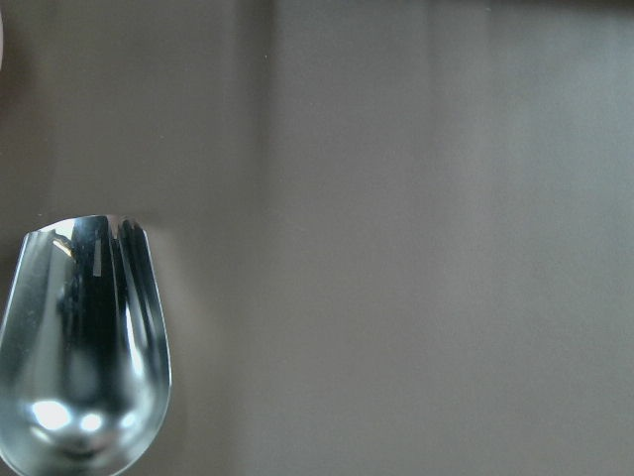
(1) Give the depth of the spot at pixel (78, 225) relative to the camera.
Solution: 27.2 centimeters
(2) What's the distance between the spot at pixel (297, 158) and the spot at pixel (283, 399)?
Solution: 15.3 centimeters
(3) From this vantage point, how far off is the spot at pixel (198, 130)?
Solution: 29.0 centimeters
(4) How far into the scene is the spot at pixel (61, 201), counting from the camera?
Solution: 28.5 centimeters
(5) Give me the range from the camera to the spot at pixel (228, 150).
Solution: 29.0 centimeters
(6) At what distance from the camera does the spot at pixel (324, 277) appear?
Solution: 29.1 centimeters
